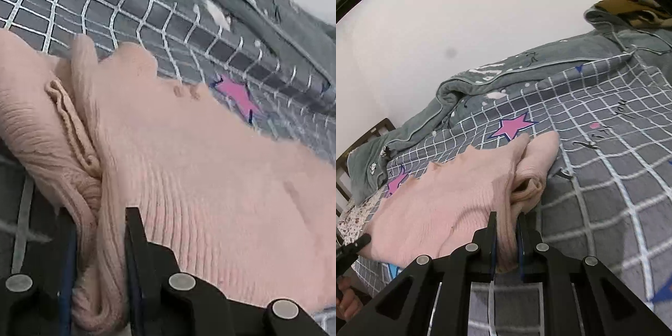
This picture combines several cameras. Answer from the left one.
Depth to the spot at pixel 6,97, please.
144 millimetres
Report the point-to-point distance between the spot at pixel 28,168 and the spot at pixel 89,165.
26 millimetres
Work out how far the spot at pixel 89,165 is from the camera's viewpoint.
139 millimetres
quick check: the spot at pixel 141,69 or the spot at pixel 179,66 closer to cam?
the spot at pixel 141,69
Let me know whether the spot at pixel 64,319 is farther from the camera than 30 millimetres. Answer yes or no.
yes
